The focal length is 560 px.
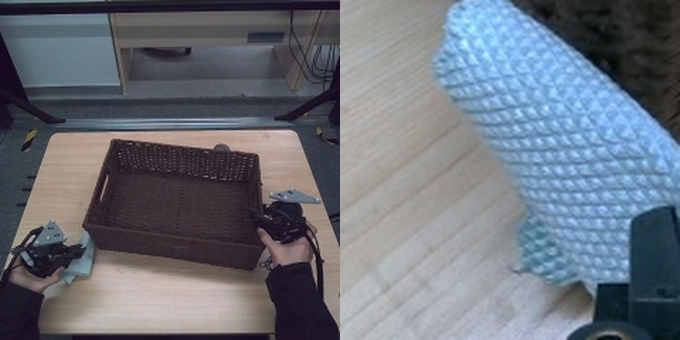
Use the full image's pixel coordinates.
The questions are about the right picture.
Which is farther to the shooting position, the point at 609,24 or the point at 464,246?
the point at 464,246

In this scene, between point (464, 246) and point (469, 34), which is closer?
point (469, 34)

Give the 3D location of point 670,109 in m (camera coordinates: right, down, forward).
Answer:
(0.031, -0.012, 0.106)

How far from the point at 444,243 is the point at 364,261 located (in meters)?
0.023

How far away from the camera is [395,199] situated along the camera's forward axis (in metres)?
0.182

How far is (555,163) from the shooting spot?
12.1cm

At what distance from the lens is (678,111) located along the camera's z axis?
11.0cm

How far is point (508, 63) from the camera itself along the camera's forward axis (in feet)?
0.404

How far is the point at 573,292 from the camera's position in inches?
6.06

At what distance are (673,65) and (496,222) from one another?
0.256ft

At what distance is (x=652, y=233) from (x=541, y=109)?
38 millimetres

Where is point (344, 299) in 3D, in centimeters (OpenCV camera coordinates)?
(-4.5, 3.7, 16.8)

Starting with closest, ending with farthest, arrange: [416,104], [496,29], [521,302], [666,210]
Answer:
[666,210]
[496,29]
[521,302]
[416,104]

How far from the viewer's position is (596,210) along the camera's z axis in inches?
4.62

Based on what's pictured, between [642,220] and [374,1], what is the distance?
16.6cm

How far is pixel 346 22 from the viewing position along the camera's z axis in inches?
8.92

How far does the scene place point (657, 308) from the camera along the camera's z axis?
73 mm
